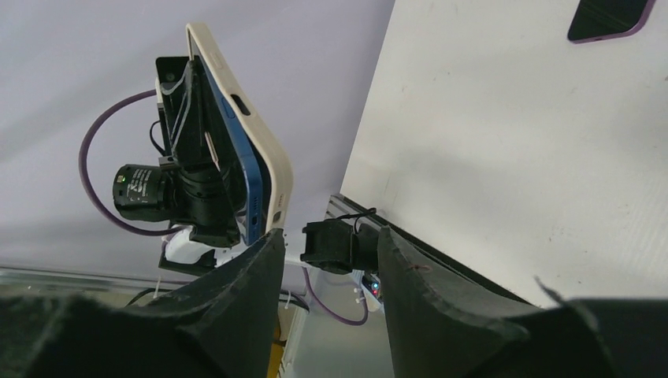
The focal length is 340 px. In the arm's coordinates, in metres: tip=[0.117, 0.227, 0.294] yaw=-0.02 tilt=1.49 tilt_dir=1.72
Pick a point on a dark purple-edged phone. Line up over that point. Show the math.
Dark purple-edged phone: pixel (606, 19)
Spot straight below the gripper: right of the image
Error right in the image: about 0.051 m (as if seen from straight overhead; perspective puts the point's pixel left of the landing spot)
Error up in the image: about 0.259 m
Image right, in the arm's axes = (cos(yaw), sin(yaw)) = (cos(-0.02), sin(-0.02)) = (1.000, -0.020)
Image up, in the arm's axes = (-sin(yaw), cos(yaw)) = (0.020, 1.000)
Move = error right * image right + error up * image up = 0.051 * (1.000, -0.020) + 0.259 * (0.020, 1.000) = (0.056, 0.258) m
New position = tip + move = (0.117, 0.227) + (0.056, 0.258) = (0.173, 0.485) m
Distance to move = sqrt(0.056^2 + 0.258^2) = 0.264 m
Lined up before the move (within 0.02 m)? 0.264 >= 0.02, so no
